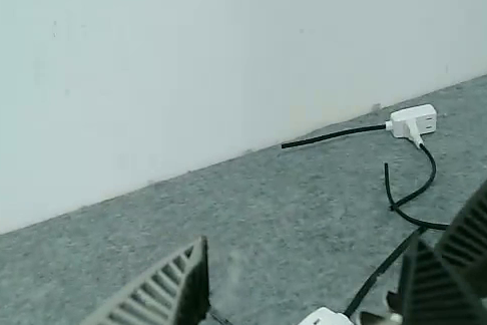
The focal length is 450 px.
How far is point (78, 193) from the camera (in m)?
0.493
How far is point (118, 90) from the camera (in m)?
0.469
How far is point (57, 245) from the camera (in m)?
0.445
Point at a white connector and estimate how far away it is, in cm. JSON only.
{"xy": [408, 123], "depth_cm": 52.0}
